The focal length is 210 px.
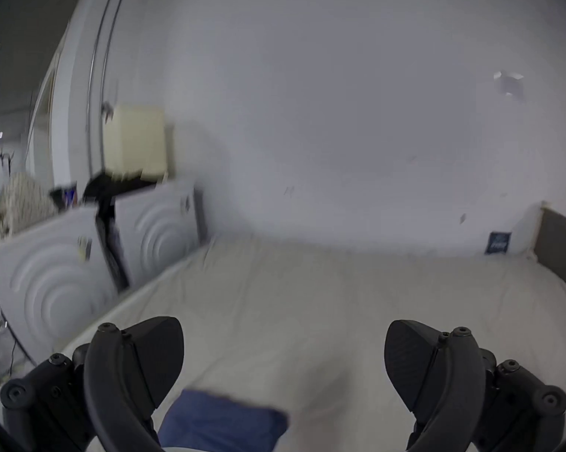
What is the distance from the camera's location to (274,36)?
34.31 inches

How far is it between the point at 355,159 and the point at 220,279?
0.84 metres

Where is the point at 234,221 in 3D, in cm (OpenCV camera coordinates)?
(-31.7, -2.7, 135.8)

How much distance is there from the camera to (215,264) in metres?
0.92

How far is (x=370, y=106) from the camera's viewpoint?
0.87 metres

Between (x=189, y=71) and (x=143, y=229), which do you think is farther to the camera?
(x=189, y=71)

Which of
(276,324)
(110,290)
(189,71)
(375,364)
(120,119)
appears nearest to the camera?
(375,364)

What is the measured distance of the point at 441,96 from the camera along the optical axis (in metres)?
0.71

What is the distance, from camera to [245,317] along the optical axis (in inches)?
23.76

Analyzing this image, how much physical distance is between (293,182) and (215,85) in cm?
81.4

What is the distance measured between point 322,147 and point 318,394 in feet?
3.37

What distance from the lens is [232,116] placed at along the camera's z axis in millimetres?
1135

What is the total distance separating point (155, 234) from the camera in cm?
98.2

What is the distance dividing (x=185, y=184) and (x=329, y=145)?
2.818ft

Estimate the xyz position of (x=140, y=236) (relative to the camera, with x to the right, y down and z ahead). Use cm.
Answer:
(-70.3, 5.6, 89.2)

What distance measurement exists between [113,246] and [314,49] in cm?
143.3

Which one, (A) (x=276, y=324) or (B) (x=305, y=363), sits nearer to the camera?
(B) (x=305, y=363)

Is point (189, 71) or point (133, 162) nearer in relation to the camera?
point (133, 162)

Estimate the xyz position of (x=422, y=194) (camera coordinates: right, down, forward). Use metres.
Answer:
(0.707, -0.159, 0.911)

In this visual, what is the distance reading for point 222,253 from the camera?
1.02m

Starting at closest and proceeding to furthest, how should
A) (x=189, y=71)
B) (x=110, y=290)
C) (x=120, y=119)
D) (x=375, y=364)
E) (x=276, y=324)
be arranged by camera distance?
(x=375, y=364) → (x=276, y=324) → (x=110, y=290) → (x=120, y=119) → (x=189, y=71)

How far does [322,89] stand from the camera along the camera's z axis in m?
0.92

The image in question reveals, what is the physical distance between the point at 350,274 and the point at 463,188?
76.1 centimetres
